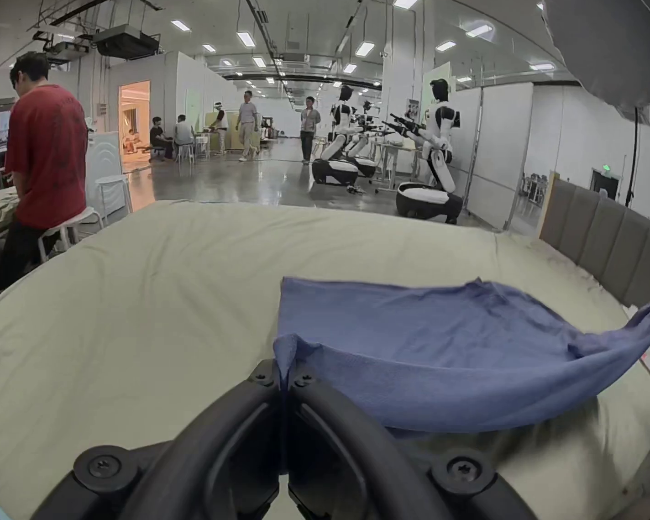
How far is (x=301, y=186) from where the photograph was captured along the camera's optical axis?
3.81 metres

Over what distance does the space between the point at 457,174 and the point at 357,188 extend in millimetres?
1594

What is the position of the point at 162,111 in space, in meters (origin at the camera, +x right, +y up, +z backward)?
(-4.231, 4.028, -5.225)

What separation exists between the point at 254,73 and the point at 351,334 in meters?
8.39

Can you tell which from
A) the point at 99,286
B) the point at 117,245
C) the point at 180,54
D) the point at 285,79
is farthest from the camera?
the point at 285,79

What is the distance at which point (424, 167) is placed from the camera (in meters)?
4.58

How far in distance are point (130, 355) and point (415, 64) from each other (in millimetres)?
7012

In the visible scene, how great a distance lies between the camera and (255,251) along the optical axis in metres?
0.64

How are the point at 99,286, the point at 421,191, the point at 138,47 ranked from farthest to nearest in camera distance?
the point at 138,47, the point at 421,191, the point at 99,286

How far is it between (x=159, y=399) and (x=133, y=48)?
779.7cm

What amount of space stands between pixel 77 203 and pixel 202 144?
644.5 cm

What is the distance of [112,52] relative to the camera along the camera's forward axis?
11.187ft

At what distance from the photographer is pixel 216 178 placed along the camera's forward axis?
13.322 feet

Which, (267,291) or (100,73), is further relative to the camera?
(100,73)

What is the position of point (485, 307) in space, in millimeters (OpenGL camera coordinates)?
(360, -106, -510)

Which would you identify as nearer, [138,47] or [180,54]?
[138,47]

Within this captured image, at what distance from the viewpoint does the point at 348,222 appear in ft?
3.09

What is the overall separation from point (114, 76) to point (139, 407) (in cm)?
872.8

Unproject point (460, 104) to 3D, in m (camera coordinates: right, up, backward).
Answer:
(2.181, 2.320, -3.214)

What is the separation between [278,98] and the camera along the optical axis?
6642mm

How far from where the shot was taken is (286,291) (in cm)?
49.7

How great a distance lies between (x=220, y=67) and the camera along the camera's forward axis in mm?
5943

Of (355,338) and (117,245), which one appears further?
(117,245)
